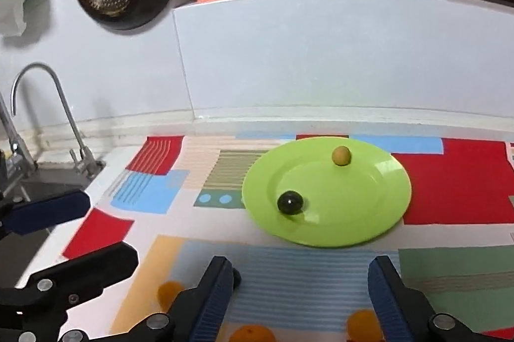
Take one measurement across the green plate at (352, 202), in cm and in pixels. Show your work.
Physical size ≈ 21.5 cm
Opposite edges: (242, 192), (410, 192)
Size in pixels = 410 - 242 = 168 px
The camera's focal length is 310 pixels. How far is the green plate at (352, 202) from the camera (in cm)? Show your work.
Depth = focal length * physical size / size in pixels = 310 * 21.5 / 168 = 39.7 cm
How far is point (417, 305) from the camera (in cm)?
8.5
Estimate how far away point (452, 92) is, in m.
0.437
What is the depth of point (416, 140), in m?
0.470
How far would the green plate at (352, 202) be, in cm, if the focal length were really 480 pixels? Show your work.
Depth = focal length * physical size / size in pixels = 480 * 21.5 / 168 = 61.4 cm
